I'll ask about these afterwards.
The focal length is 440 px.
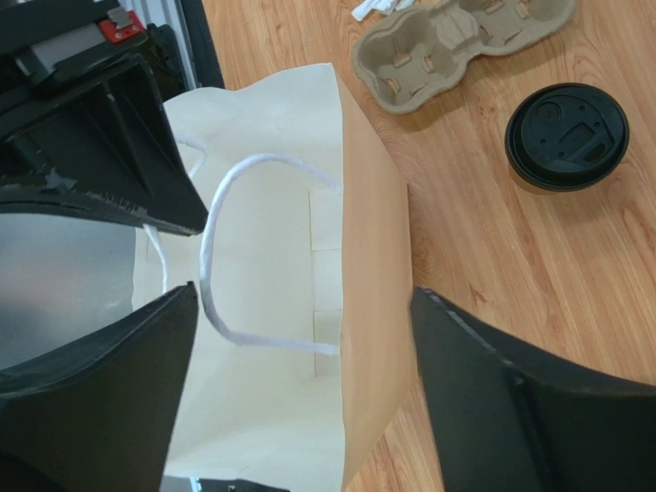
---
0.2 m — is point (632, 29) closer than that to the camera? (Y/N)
N.

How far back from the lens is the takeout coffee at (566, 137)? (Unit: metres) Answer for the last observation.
0.359

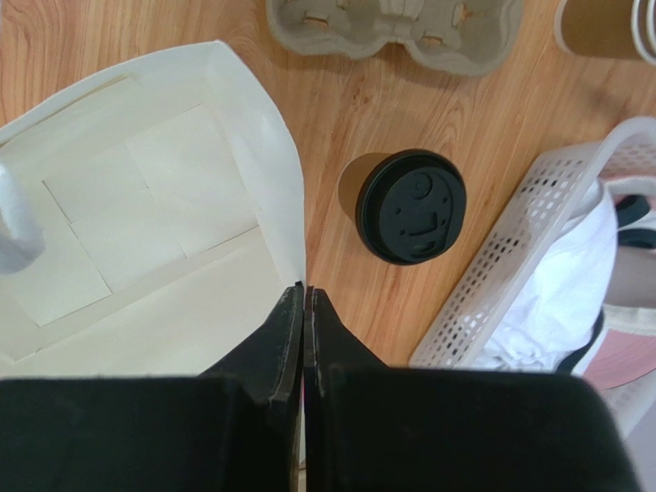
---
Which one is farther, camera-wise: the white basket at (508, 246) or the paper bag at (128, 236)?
white basket

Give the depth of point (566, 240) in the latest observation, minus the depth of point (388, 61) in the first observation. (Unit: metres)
-0.088

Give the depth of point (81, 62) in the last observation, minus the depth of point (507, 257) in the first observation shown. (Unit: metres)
-0.144

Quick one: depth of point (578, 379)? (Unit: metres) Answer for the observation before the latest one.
0.074

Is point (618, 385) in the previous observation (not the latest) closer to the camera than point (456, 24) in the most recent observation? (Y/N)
Y.

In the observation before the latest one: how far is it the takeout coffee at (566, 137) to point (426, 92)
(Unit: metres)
0.142

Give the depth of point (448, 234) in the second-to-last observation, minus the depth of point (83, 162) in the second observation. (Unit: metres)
0.147

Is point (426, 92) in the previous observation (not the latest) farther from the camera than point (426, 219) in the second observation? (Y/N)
Y.

